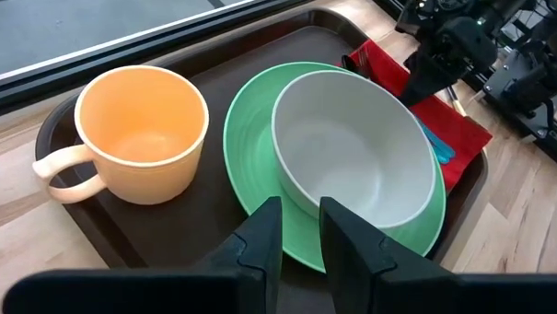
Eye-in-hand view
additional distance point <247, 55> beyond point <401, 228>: 0.094m
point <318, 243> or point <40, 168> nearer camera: point <40, 168>
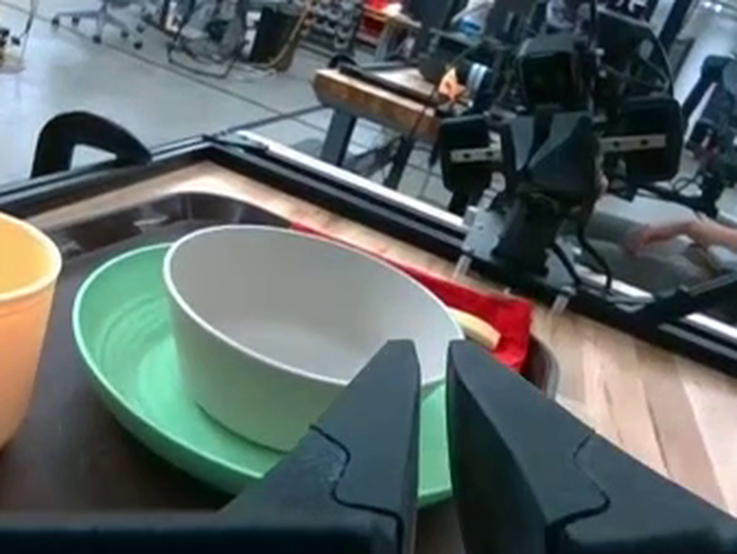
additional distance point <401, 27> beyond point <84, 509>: 4.110m
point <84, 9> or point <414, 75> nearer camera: point <414, 75>
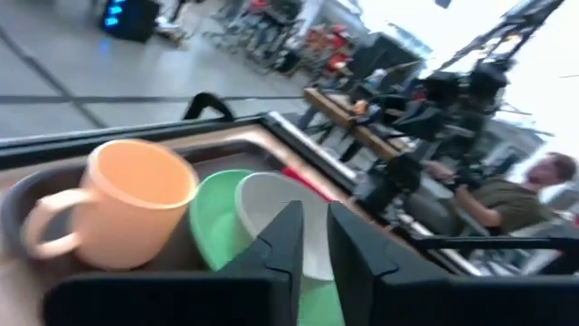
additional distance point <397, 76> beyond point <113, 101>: 1.071m
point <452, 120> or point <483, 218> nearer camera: point <452, 120>
